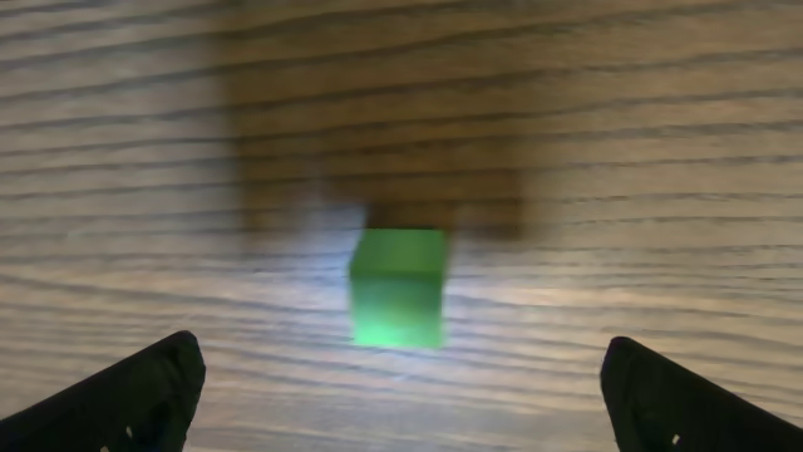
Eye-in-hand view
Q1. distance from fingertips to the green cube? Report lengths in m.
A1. 0.020 m.

